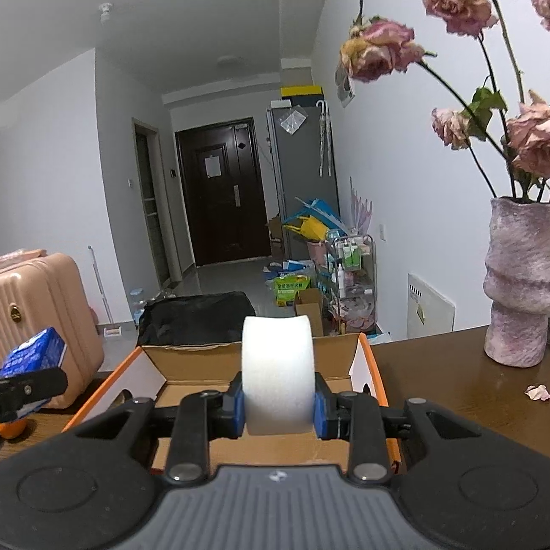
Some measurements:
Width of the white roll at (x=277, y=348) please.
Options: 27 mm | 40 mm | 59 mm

27 mm

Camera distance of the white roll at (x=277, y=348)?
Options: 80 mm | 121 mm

121 mm

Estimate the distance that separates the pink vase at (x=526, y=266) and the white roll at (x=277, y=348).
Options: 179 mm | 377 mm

377 mm

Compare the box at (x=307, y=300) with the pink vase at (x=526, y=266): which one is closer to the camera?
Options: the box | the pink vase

the pink vase

